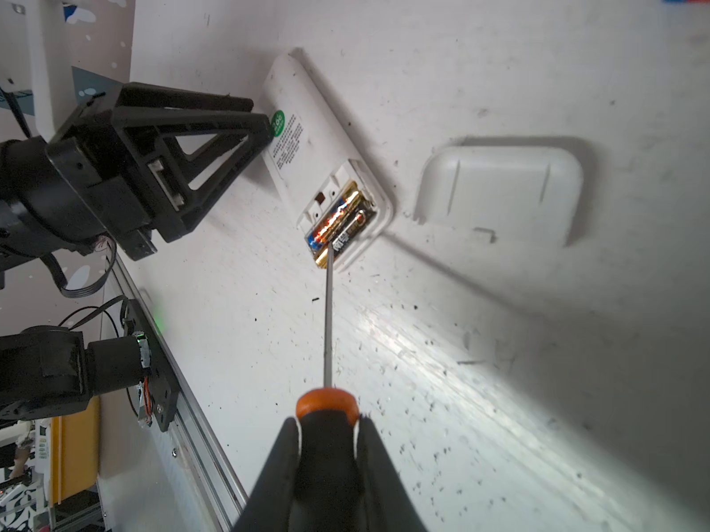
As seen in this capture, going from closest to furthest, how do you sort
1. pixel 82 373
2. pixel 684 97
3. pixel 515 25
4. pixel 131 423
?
1. pixel 684 97
2. pixel 515 25
3. pixel 82 373
4. pixel 131 423

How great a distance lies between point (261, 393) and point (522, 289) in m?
0.192

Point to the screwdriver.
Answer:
[329, 323]

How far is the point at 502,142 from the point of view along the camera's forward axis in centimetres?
11.7

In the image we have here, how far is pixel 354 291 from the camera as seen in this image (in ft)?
0.540

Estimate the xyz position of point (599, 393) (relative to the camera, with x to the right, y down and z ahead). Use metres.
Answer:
(0.077, 0.038, 0.103)

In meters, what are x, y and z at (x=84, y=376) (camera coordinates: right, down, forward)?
(-0.310, 0.119, 0.318)

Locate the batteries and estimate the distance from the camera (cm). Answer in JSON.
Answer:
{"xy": [339, 217], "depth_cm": 15.1}

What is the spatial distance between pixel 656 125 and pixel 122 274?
0.643 metres

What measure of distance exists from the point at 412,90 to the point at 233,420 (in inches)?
10.58

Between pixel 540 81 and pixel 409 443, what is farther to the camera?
pixel 409 443

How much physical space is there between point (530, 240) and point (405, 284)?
0.174 ft

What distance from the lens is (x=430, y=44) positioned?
0.131 m

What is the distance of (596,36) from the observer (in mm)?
99

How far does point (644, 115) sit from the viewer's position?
0.094 metres

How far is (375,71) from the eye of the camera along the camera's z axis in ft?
0.492

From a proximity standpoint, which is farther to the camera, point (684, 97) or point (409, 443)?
point (409, 443)

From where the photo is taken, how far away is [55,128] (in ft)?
0.422

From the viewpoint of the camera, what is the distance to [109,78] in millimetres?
474
